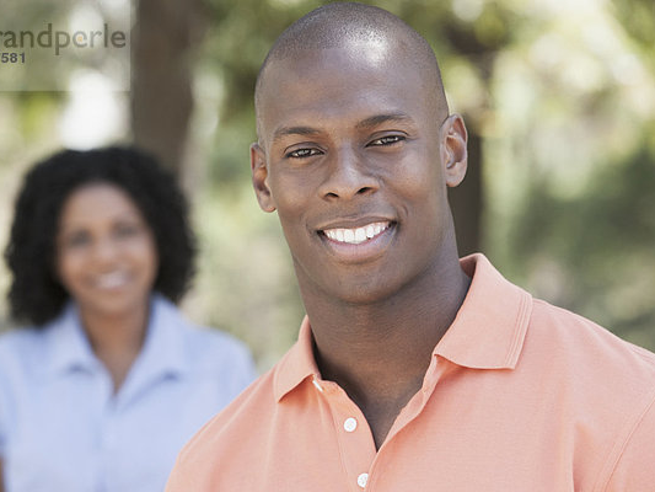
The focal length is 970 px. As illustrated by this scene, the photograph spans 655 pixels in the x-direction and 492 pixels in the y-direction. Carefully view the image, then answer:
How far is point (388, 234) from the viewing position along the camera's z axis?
1.88 m

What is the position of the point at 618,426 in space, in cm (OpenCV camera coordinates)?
(50, 31, 168)

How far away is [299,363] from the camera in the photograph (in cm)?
207

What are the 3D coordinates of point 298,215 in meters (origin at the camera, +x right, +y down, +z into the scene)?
(-0.06, -0.06, 1.93)

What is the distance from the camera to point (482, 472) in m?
1.73

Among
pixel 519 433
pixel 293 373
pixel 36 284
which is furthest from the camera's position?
pixel 36 284

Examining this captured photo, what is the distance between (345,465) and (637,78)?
5312 mm

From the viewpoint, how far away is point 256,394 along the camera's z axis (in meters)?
2.16

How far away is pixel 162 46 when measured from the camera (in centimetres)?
600

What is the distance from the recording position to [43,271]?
4232 mm

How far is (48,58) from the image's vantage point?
6505 millimetres

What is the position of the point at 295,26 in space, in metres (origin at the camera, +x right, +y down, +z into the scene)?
(-0.07, -0.45, 2.01)

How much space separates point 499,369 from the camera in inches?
72.5

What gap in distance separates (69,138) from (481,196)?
14.3 ft

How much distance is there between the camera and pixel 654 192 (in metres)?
9.69

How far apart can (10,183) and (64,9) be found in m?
14.4

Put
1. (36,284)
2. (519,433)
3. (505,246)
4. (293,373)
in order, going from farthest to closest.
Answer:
(505,246)
(36,284)
(293,373)
(519,433)

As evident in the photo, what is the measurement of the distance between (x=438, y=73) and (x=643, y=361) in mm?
718

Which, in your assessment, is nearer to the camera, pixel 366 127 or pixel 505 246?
pixel 366 127

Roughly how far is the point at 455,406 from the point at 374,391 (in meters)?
0.21

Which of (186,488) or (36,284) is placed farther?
(36,284)

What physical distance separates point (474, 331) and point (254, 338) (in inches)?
1094

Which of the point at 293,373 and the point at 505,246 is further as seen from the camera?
the point at 505,246
